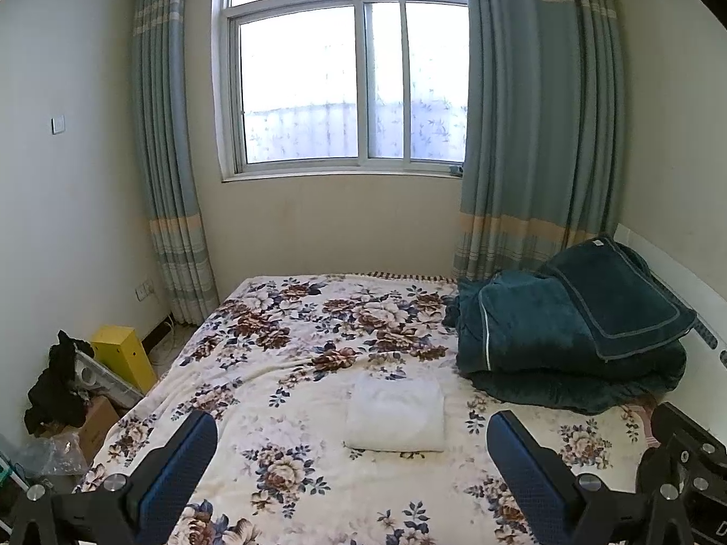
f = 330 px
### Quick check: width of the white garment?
27.4 cm.

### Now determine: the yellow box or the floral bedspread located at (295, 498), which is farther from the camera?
The yellow box.

